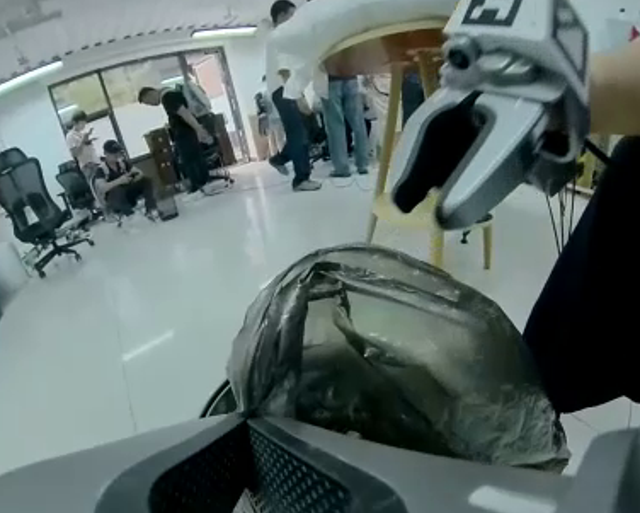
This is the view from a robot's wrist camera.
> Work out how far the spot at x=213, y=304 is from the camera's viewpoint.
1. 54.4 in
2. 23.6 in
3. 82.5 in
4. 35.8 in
4
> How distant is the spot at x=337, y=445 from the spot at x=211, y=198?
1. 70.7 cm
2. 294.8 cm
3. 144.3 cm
2
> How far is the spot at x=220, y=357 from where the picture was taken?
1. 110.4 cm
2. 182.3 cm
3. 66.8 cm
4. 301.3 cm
3
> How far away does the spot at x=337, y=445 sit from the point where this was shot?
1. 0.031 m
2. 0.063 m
2
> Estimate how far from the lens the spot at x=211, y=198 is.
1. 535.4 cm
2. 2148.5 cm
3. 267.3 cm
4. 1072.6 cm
3
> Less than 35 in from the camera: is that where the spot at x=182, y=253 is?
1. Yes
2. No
2
